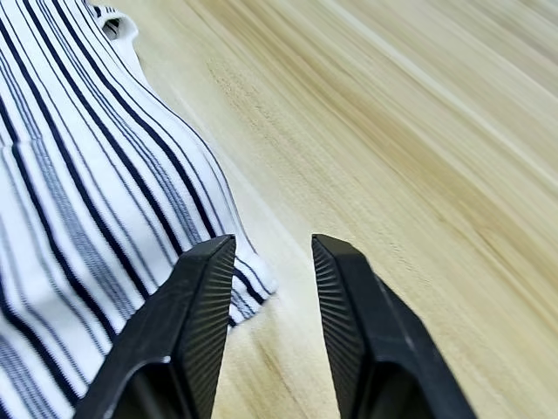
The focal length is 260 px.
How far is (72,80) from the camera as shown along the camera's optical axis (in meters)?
0.165

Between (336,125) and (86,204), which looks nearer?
(86,204)

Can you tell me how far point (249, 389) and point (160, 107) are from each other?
16.7cm

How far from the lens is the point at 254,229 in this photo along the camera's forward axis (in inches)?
5.59

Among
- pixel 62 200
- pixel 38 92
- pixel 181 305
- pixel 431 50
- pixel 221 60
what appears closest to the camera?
pixel 181 305

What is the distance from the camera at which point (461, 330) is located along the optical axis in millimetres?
139

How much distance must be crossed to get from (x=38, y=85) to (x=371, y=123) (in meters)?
0.224

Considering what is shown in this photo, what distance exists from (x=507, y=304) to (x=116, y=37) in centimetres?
31.9

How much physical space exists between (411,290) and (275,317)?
3.08 inches

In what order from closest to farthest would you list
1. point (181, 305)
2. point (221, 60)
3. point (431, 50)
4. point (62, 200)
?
point (181, 305), point (62, 200), point (221, 60), point (431, 50)

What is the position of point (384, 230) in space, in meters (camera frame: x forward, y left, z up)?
(0.162, -0.064, -0.003)

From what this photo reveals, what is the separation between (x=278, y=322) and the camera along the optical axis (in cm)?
12.3

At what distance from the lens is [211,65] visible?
204mm

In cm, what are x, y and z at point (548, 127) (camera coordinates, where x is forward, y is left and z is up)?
(25.4, -26.4, 9.5)

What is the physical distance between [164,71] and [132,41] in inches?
1.56

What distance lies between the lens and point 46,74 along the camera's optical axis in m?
0.164

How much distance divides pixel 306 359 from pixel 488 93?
307 mm

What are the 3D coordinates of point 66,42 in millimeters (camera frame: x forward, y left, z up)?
(181, 148, 127)

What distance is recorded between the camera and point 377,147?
196 mm

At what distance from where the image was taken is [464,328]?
0.140m

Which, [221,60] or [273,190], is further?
[221,60]

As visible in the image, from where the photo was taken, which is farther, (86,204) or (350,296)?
(86,204)

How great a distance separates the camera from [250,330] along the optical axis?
11.9 cm
